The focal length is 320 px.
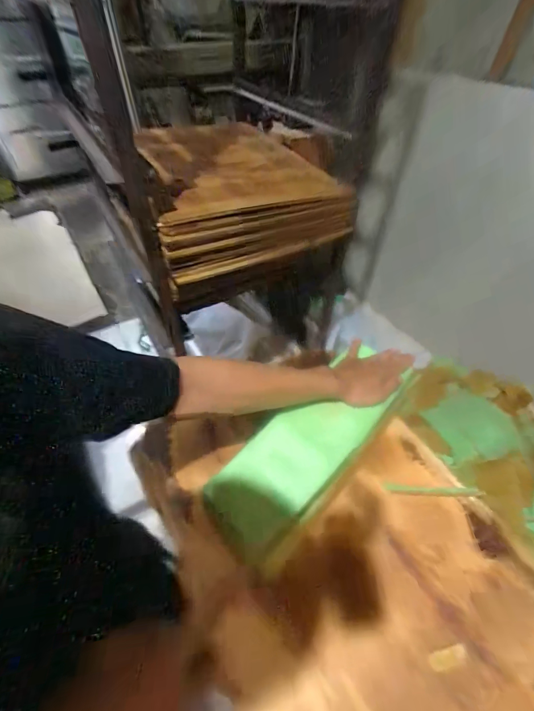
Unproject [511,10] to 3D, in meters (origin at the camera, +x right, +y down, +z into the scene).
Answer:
(0.807, -1.139, 1.064)

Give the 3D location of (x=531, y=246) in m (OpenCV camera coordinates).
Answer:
(1.126, -0.467, 1.374)

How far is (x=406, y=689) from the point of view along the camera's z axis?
37.3 centimetres

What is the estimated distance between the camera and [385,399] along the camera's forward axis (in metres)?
0.494

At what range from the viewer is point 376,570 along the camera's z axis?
44.8 cm

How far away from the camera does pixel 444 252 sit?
1.532m

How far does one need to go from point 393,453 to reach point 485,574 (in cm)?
19.4

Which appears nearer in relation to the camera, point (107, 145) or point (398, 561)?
point (398, 561)

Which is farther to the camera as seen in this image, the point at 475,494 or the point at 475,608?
the point at 475,494

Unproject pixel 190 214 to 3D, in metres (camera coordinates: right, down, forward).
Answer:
(-0.146, -0.271, 0.618)

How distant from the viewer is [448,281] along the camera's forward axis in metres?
1.620

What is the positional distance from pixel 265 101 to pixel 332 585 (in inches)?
44.17

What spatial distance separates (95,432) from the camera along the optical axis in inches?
14.19

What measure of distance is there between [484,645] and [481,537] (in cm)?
13.0

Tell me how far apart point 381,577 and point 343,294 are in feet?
5.837

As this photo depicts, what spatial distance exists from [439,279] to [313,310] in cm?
73.4

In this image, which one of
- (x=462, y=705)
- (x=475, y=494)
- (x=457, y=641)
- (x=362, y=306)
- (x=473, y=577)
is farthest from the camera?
(x=362, y=306)

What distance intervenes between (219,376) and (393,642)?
0.394m

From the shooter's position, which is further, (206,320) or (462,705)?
(206,320)

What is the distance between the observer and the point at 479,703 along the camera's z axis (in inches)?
14.11

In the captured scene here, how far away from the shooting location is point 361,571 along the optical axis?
17.69 inches

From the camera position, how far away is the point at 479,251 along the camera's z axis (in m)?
1.483

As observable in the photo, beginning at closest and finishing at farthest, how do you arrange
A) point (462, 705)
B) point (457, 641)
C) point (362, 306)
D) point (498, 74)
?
point (462, 705)
point (457, 641)
point (498, 74)
point (362, 306)
